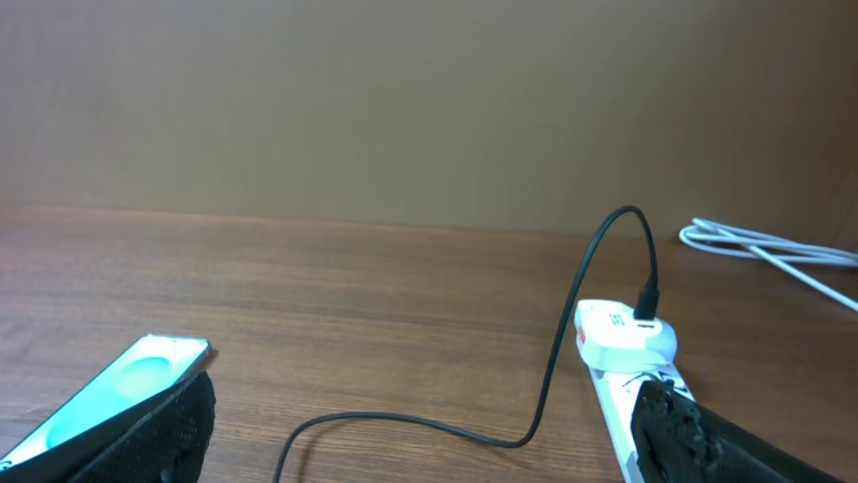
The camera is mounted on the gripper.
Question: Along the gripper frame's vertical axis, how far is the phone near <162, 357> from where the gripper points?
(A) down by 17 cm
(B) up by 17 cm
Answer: A

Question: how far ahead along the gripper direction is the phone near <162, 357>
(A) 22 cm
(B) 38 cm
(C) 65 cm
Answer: A

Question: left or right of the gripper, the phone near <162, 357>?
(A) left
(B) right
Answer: A

